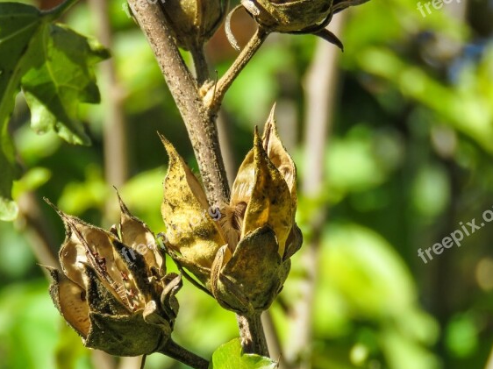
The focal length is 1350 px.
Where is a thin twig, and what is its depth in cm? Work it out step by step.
Location: (233, 71)
Edge pixels: (208, 109), (263, 31)
Apparent span = sqrt((263 - 208)^2 + (109 - 31)^2) = 95 px
Physical span ≈ 1.4 cm
Distance from the camera = focal length * physical span / apparent span = 1350 * 1.4 / 95 = 19.9 cm
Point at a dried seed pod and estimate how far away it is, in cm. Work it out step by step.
Location: (239, 228)
Edge pixels: (228, 308), (272, 110)
Apparent span = sqrt((272 - 228)^2 + (308 - 110)^2) = 203 px
Physical span ≈ 2.8 cm
Distance from the camera = focal length * physical span / apparent span = 1350 * 2.8 / 203 = 18.6 cm
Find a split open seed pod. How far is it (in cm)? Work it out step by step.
Location: (115, 287)
Edge pixels: (57, 209), (150, 353)
Apparent span = sqrt((150 - 57)^2 + (353 - 209)^2) = 171 px
Physical span ≈ 2.5 cm
Distance from the camera = focal length * physical span / apparent span = 1350 * 2.5 / 171 = 19.7 cm
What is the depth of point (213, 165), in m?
0.193
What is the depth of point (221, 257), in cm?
18.7
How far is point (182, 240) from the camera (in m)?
0.189
